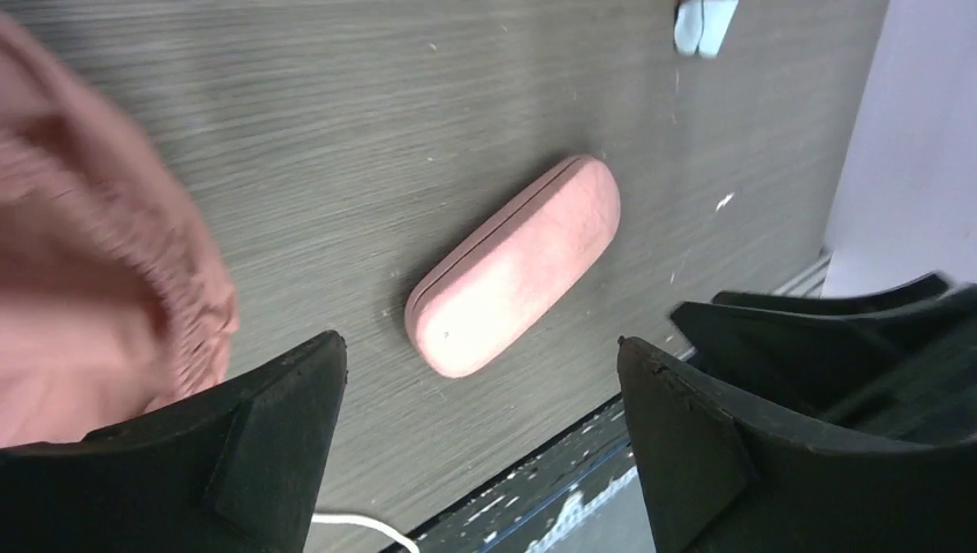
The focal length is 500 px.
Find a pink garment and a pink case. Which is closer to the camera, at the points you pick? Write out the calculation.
Pink garment: pixel (120, 304), depth ~ 17.0 cm
Pink case: pixel (517, 264), depth ~ 26.9 cm
Depths: 17.0 < 26.9
Closer to the camera: pink garment
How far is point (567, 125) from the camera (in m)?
0.306
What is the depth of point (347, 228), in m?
0.241
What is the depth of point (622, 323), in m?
0.423
